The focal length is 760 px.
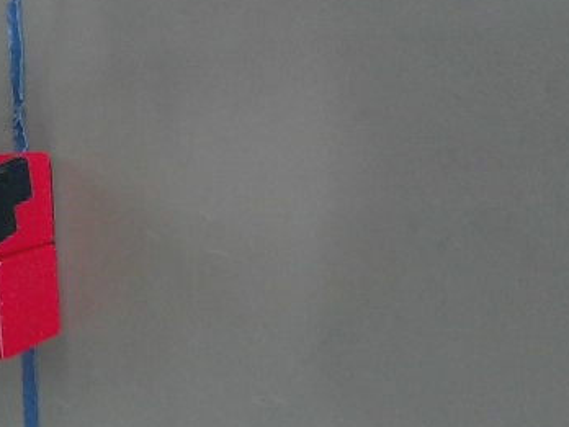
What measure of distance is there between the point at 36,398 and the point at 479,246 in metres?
0.254

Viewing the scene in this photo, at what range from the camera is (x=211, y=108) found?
0.377 metres

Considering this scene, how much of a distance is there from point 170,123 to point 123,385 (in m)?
0.142

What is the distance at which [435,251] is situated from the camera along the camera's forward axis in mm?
354

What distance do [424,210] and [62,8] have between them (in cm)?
21.7

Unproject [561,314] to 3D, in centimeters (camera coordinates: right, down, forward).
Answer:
(12.0, 4.4, 34.2)

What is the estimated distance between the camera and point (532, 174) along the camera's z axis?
0.338 m

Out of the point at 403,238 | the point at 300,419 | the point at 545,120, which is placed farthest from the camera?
the point at 300,419

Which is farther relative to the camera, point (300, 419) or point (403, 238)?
point (300, 419)

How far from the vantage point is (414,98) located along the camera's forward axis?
34.8 cm

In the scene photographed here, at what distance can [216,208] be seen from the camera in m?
0.382

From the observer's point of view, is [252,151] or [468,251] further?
[252,151]

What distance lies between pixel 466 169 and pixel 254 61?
11.3 cm

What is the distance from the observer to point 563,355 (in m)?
0.344

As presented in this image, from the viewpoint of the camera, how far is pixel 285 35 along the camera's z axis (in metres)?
0.362

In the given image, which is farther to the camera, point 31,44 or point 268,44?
point 31,44

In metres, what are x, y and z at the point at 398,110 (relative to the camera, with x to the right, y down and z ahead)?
(0.053, -0.048, 0.351)

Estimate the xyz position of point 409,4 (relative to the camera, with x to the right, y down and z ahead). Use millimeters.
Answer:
(57, -96, 344)

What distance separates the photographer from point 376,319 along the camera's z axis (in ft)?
1.200

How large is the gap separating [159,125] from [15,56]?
95mm

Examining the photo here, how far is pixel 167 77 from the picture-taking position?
0.381 meters

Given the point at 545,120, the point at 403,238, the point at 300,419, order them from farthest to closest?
the point at 300,419 > the point at 403,238 > the point at 545,120

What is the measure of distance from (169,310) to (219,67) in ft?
0.420
